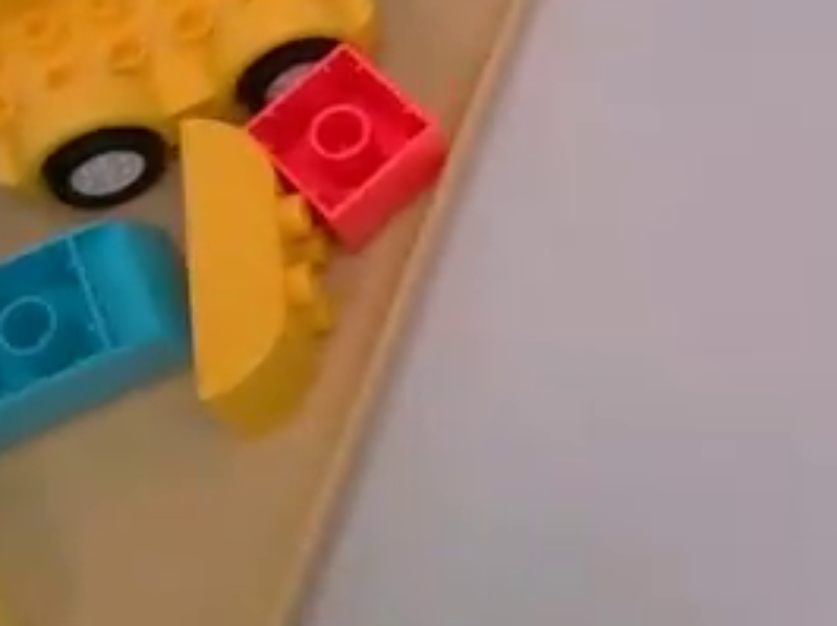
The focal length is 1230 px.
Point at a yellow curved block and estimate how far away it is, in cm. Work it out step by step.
Pixel: (259, 306)
Endpoints: (247, 132), (270, 430)
Size in pixels = √((270 - 247)² + (430 - 132)²) = 299 px
Real size ≈ 6.5 cm
Distance = focal length × real size / size in pixels = 1230 × 6.5 / 299 = 26.7 cm
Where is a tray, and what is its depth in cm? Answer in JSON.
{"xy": [149, 542], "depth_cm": 26.9}
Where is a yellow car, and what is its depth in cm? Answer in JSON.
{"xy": [80, 51], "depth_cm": 28.4}
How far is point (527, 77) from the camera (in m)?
0.30
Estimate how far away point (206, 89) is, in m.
0.28
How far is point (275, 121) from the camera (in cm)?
27.8
